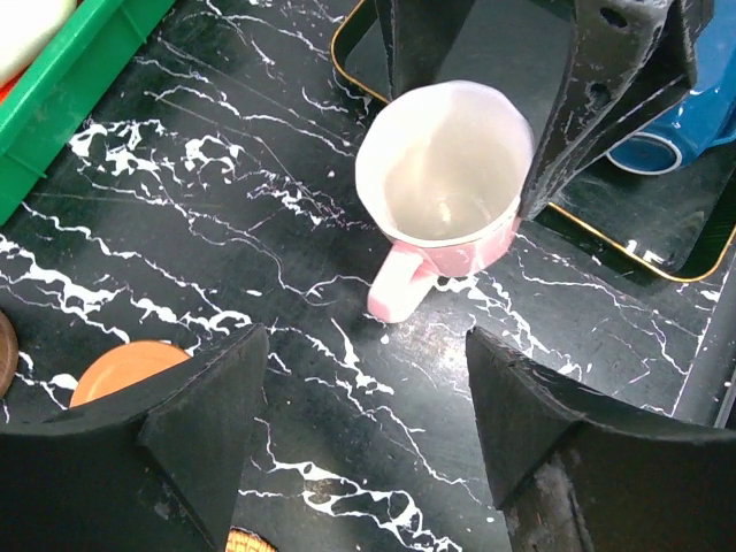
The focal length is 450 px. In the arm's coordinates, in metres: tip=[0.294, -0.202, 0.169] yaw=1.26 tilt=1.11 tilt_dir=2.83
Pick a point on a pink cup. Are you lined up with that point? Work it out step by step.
Pink cup: pixel (445, 154)
Spot straight below the gripper: (360, 366)
Offset right in the image ≈ 0.042 m
Offset up in the image ≈ 0.107 m
Image right, in the arm's axes = (cos(yaw), sin(yaw)) = (cos(1.26), sin(1.26)) = (0.306, 0.952)
Image up, in the arm's axes = (-sin(yaw), cos(yaw)) = (-0.952, 0.306)
Move = offset right * image right + offset up * image up = 0.042 * (0.306, 0.952) + 0.107 * (-0.952, 0.306) = (-0.089, 0.073) m
New position = tip + move = (0.294, -0.202) + (-0.089, 0.073) = (0.205, -0.129) m
Distance to move = sqrt((-0.089)^2 + 0.073^2) = 0.115 m
Lined up (within 0.02 m)? 0.115 >= 0.02, so no
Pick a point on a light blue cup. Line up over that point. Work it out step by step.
Light blue cup: pixel (702, 123)
Spot straight below the gripper: (360, 366)
Offset right in the image ≈ 0.202 m
Offset up in the image ≈ 0.142 m
Image right, in the arm's axes = (cos(yaw), sin(yaw)) = (cos(1.26), sin(1.26)) = (0.306, 0.952)
Image up, in the arm's axes = (-sin(yaw), cos(yaw)) = (-0.952, 0.306)
Move = offset right * image right + offset up * image up = 0.202 * (0.306, 0.952) + 0.142 * (-0.952, 0.306) = (-0.073, 0.236) m
New position = tip + move = (0.294, -0.202) + (-0.073, 0.236) = (0.221, 0.034) m
Distance to move = sqrt((-0.073)^2 + 0.236^2) = 0.247 m
Already lined up (within 0.02 m)? 0.247 >= 0.02, so no
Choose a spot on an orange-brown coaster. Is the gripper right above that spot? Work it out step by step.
Orange-brown coaster: pixel (136, 361)
Spot straight below the gripper: (360, 366)
Offset right in the image ≈ -0.146 m
Offset up in the image ≈ -0.001 m
Image right, in the arm's axes = (cos(yaw), sin(yaw)) = (cos(1.26), sin(1.26)) = (0.306, 0.952)
Image up, in the arm's axes = (-sin(yaw), cos(yaw)) = (-0.952, 0.306)
Move = offset right * image right + offset up * image up = -0.146 * (0.306, 0.952) + (-0.001) * (-0.952, 0.306) = (-0.044, -0.139) m
New position = tip + move = (0.294, -0.202) + (-0.044, -0.139) = (0.250, -0.341) m
Distance to move = sqrt((-0.044)^2 + (-0.139)^2) = 0.146 m
Lined up (within 0.02 m)? 0.146 >= 0.02, so no
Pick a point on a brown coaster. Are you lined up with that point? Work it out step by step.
Brown coaster: pixel (8, 342)
Spot straight below the gripper: (360, 366)
Offset right in the image ≈ -0.231 m
Offset up in the image ≈ 0.011 m
Image right, in the arm's axes = (cos(yaw), sin(yaw)) = (cos(1.26), sin(1.26)) = (0.306, 0.952)
Image up, in the arm's axes = (-sin(yaw), cos(yaw)) = (-0.952, 0.306)
Move = offset right * image right + offset up * image up = -0.231 * (0.306, 0.952) + 0.011 * (-0.952, 0.306) = (-0.081, -0.217) m
New position = tip + move = (0.294, -0.202) + (-0.081, -0.217) = (0.213, -0.419) m
Distance to move = sqrt((-0.081)^2 + (-0.217)^2) = 0.232 m
Lined up (within 0.02 m)? 0.232 >= 0.02, so no
